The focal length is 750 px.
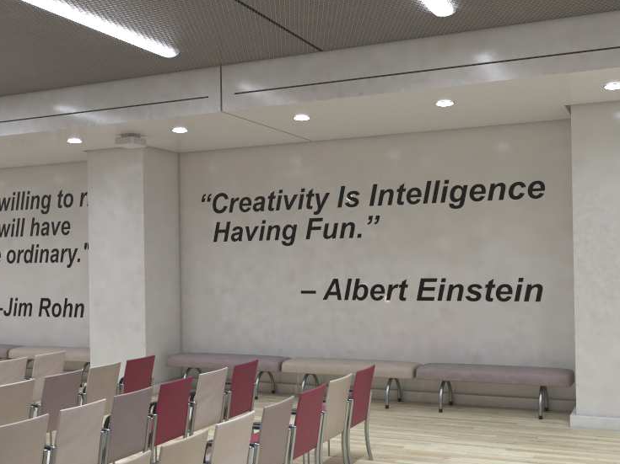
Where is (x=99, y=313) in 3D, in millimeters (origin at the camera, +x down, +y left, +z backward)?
(1182, 3026, -10836)

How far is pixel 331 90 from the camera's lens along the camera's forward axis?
7.67m

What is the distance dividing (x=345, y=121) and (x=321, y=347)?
3204mm

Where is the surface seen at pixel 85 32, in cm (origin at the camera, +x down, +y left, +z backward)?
(-184, 207, -702)

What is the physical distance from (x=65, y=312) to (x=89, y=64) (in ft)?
17.6

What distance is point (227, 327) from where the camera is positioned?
35.8ft

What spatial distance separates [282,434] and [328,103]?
3.84 metres

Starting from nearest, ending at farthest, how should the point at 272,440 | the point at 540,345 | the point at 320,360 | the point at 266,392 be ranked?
the point at 272,440, the point at 540,345, the point at 320,360, the point at 266,392

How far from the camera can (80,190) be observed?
12.1 m

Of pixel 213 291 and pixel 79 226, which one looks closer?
pixel 213 291

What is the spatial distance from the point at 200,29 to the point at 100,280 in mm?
5072

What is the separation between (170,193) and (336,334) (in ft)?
10.7

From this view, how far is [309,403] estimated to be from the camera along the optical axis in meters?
5.57

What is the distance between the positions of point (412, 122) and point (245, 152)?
2852mm

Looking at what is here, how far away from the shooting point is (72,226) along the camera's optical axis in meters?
12.2

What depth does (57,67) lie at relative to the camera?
8.27 m

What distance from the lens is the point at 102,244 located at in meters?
10.8

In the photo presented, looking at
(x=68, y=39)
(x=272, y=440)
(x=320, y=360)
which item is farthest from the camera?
(x=320, y=360)

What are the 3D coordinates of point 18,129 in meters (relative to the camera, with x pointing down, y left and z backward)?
(-1.28, 3.65, -9.51)

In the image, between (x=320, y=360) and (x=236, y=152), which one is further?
(x=236, y=152)

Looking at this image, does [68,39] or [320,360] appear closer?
[68,39]

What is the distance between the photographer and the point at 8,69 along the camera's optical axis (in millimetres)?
8317

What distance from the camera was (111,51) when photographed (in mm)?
7663
